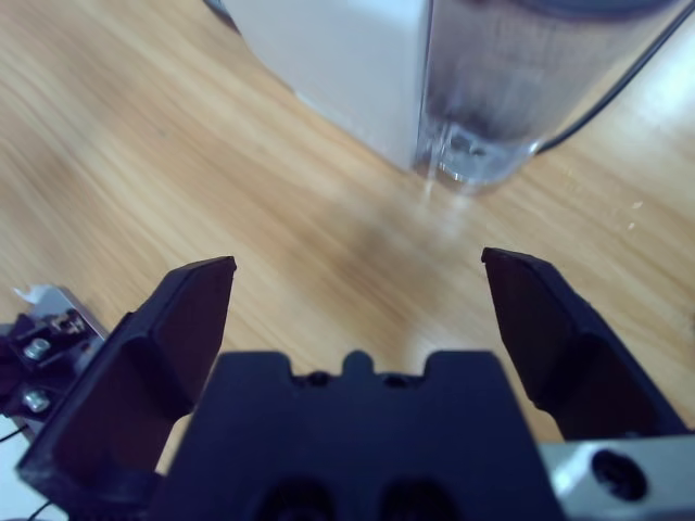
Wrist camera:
Pixel column 661, row 119 has a depth from the camera of 240 mm.
Pixel column 207, row 90 has a depth from the camera of 297 mm.
Pixel column 108, row 317 has a depth from the camera of 285 mm.
Pixel column 668, row 417 has a depth from the camera of 58 mm.
Pixel column 88, row 381 has a depth from the camera of 64 mm.
Pixel column 248, row 395 has a depth from the camera of 54 mm.
From the viewpoint of this photo, pixel column 61, row 72 is 324 mm away.
